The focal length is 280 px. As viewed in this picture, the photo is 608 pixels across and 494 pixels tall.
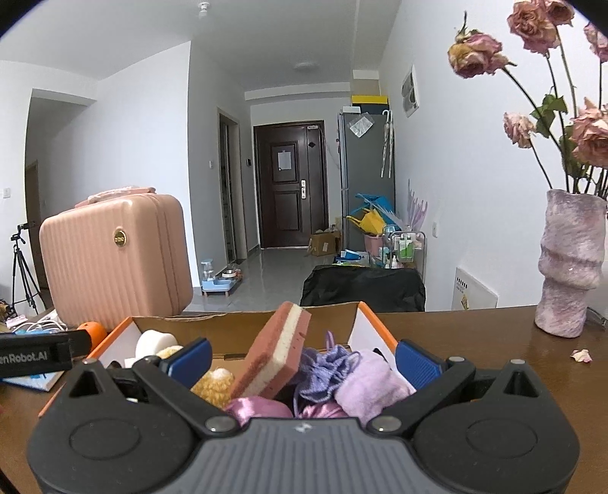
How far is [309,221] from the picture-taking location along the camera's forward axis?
4.697 metres

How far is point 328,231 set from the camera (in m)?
4.296

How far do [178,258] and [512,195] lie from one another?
1.027 metres

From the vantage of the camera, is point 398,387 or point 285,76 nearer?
point 398,387

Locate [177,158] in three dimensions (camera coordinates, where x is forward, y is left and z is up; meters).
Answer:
(2.381, 1.235, 1.124)

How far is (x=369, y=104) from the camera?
2562mm

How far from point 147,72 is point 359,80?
255.4 centimetres

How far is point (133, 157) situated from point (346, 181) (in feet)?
7.461

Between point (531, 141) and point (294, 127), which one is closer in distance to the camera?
point (531, 141)

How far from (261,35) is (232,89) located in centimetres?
132.6

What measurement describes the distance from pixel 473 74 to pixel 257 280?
316.8 centimetres

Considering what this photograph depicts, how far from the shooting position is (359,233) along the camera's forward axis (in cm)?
285.5

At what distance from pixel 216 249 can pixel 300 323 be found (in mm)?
3151

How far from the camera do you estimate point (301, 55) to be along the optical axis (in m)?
2.702

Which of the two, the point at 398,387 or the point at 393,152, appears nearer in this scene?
the point at 398,387

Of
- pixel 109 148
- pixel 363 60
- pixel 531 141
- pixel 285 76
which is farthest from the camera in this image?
pixel 285 76

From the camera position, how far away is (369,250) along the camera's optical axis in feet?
8.662

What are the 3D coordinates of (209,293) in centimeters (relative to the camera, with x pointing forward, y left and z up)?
(289.5, 101.7, -20.6)

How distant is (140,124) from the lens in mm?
2283

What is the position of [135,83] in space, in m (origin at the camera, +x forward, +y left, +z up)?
(2.140, 1.862, 2.094)

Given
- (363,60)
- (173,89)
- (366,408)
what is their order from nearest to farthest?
1. (366,408)
2. (173,89)
3. (363,60)

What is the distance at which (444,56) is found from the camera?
3.362 feet

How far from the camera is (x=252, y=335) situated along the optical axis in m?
0.368
